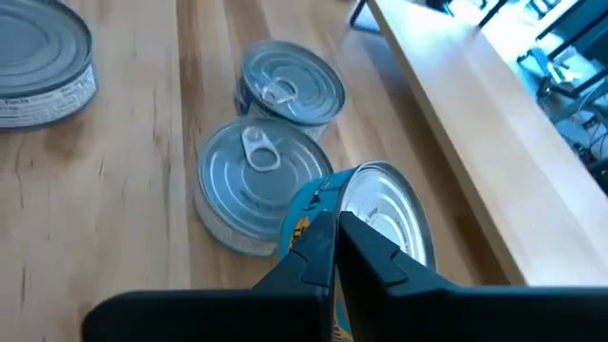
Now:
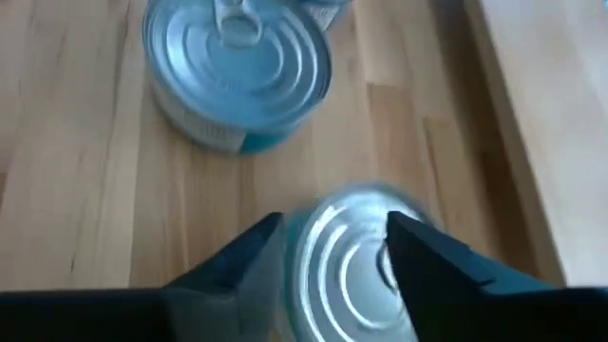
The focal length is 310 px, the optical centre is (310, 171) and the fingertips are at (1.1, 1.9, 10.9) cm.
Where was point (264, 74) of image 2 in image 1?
[287, 191]
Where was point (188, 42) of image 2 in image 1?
[226, 175]
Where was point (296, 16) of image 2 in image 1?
[301, 143]
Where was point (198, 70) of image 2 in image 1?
[238, 196]
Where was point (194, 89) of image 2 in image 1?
[237, 212]
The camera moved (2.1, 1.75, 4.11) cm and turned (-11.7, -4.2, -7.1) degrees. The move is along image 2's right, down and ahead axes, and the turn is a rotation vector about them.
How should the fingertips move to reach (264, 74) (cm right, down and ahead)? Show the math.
Same point in image 1: (287, 191)
Lens distortion: small
Without the rotation = (287, 191) rotated by (11.7, 4.2, 7.1) degrees = (311, 126)
Parallax in y = 126 - 74 = 52 px
Pixels from centre = 126 - 171 = -45 px
Depth = (focal length * move down - pixels from centre * move ahead) / parallax = (310 * 1.75 - (-45) * 4.11) / 52 = (542.5 - (-184.95)) / 52 = 727.45 / 52 = 14.0 cm
Right of the camera = (x - centre x) * depth / focal length = (264 - 310) * 14.0 / 310 = -2.1 cm
Down from the camera = (y - centre y) * depth / focal length = (74 - 171) * 14.0 / 310 = -4.4 cm
Offset = (right, down, depth) - fingertips = (-2.1, -4.4, 14.0) - (1.1, 1.9, 10.9) = (-3.2, -6.3, 3.1) cm
If I closed now, would that point be between the fingertips? no
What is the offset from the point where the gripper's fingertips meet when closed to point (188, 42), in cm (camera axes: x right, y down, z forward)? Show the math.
Same point in image 1: (226, 175)
Lens distortion: small
Without the rotation = (226, 175) rotated by (11.7, 4.2, 7.1) degrees = (253, 102)
Parallax in x = 253 - 188 = 65 px
Pixels from centre = 253 - 310 = -57 px
Depth = (focal length * move right - pixels from centre * move ahead) / parallax = (310 * 2.1 - (-57) * 4.11) / 65 = (651 - (-234.27)) / 65 = 885.27 / 65 = 13.6 cm
Right of the camera = (x - centre x) * depth / focal length = (188 - 310) * 13.6 / 310 = -5.4 cm
Down from the camera = (y - centre y) * depth / focal length = (42 - 171) * 13.6 / 310 = -5.7 cm
Offset = (right, down, depth) - fingertips = (-5.4, -5.7, 13.6) - (1.1, 1.9, 10.9) = (-6.5, -7.6, 2.7) cm
If I closed now, would that point be between the fingertips? no
